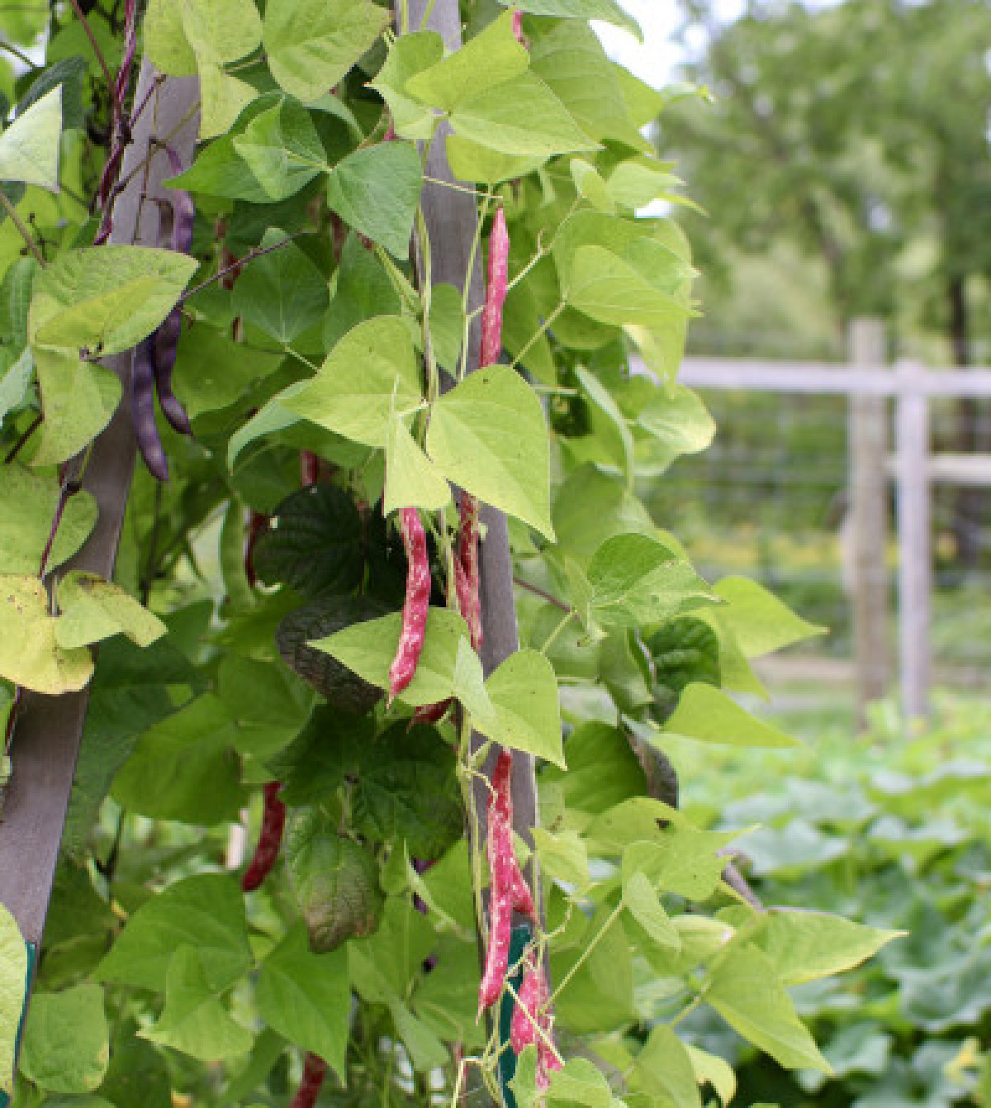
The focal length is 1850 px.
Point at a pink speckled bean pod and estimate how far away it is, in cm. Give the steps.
Location: (499, 883)
Edge pixels: (481, 1014), (505, 750)
Span in the image = √((505 - 481)² + (1014 - 750)²) = 265 px
Physical span ≈ 13.4 cm
Distance from the camera = focal length · physical span / span in the image = 1850 · 13.4 / 265 = 93.5 cm
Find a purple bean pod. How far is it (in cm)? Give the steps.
Location: (176, 314)
Edge pixels: (169, 422), (178, 156)
Span in the image = √((178 - 169)² + (422 - 156)²) = 266 px
Physical span ≈ 14.6 cm
Distance from the camera = focal length · physical span / span in the image = 1850 · 14.6 / 266 = 101.5 cm
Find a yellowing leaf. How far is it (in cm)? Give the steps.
Location: (107, 297)
Edge pixels: (30, 321), (198, 263)
Span in the image = √((198 - 30)² + (321 - 263)²) = 178 px
Physical span ≈ 8.9 cm
Distance from the camera = focal length · physical span / span in the image = 1850 · 8.9 / 178 = 92.5 cm
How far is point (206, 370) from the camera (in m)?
1.09
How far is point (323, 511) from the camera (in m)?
1.05
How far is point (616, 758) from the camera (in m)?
1.12
